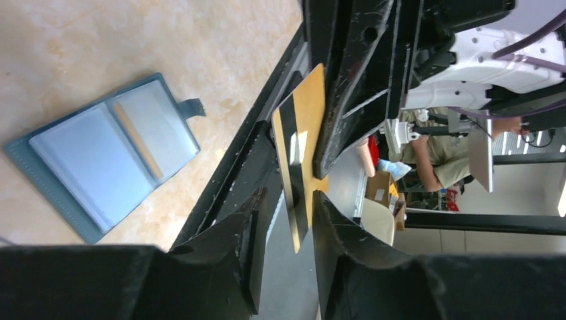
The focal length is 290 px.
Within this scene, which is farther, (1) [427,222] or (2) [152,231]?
(1) [427,222]

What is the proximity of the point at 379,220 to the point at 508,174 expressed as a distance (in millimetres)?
4269

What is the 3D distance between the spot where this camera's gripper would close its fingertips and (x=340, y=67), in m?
0.078

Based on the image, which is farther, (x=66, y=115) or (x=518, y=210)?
(x=518, y=210)

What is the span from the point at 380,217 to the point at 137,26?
1.382 meters

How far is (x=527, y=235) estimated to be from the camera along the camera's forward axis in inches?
150.40

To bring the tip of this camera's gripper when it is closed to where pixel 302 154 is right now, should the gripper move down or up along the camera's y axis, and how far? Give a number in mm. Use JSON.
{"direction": "up", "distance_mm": 22}

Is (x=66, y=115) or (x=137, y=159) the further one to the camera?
(x=137, y=159)

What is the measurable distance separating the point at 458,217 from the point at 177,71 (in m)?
4.706

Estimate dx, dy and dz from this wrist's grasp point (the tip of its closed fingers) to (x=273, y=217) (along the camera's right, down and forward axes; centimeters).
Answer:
(-2.5, 8.0, 35.5)

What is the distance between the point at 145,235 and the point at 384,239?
1.302 metres

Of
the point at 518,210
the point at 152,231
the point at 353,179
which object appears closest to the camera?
the point at 152,231

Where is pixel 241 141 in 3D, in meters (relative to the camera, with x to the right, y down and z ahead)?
(-0.073, -0.029, 0.452)

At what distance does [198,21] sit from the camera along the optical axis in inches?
15.05

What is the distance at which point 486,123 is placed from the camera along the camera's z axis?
874 millimetres

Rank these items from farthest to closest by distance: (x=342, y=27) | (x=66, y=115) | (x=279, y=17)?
(x=279, y=17)
(x=66, y=115)
(x=342, y=27)

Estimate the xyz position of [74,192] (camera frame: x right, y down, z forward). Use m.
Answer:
(-0.174, 0.026, 0.232)

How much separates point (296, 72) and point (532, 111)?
16.10 inches

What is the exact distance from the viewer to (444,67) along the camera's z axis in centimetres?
30.0

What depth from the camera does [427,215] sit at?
432.4 cm

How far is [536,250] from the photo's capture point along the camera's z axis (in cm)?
374.9

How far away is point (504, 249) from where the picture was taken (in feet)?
12.705

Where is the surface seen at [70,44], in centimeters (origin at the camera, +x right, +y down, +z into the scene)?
(-18.8, -10.0, 24.6)

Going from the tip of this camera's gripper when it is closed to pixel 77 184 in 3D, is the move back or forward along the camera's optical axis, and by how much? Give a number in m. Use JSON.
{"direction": "forward", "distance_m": 0.085}

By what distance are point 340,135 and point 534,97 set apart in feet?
1.250

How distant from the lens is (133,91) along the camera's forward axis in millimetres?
285

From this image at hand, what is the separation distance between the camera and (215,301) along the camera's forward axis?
56 mm
